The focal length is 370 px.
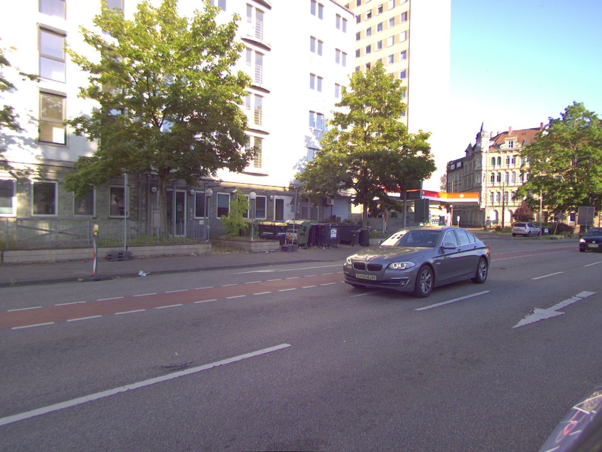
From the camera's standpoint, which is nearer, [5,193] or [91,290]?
[91,290]

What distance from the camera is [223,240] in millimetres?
19059

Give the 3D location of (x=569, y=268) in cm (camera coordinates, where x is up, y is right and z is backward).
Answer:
(-138, 912, -1313)

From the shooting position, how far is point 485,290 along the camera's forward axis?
8.46 metres

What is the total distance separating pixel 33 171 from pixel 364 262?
51.6ft

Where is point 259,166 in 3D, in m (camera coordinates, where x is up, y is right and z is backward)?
(3.86, -2.83, -25.12)

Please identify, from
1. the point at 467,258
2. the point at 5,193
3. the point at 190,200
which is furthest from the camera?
the point at 190,200

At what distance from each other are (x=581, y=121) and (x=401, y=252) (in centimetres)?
5449

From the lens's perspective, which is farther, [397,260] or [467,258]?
[467,258]

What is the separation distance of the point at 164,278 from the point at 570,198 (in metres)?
57.0

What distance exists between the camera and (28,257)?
38.2 feet

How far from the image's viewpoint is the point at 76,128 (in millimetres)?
14192

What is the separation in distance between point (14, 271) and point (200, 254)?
6.50 meters

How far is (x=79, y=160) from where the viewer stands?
15.6 m

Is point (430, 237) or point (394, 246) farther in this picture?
point (430, 237)

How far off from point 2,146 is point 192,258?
9676 mm

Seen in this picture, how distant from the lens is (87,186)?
1486cm

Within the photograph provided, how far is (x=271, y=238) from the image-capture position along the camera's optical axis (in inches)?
731

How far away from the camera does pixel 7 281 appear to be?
29.7ft

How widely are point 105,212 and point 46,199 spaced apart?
102 inches

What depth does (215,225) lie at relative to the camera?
2284cm

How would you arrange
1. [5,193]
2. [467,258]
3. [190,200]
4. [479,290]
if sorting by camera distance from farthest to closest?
1. [190,200]
2. [5,193]
3. [467,258]
4. [479,290]

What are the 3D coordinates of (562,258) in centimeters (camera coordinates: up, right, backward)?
(-135, 1116, -1648)
